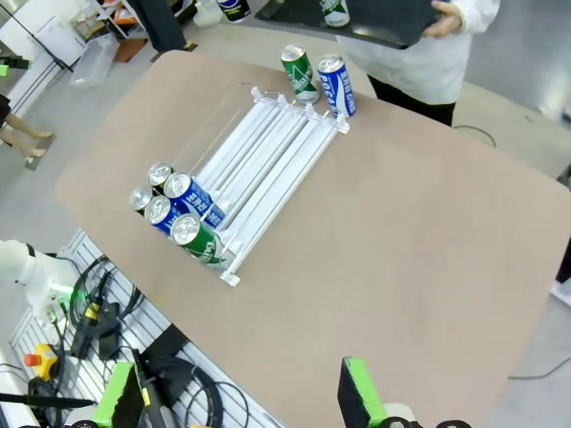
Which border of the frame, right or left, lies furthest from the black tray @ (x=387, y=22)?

left

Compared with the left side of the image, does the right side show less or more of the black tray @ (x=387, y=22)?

more

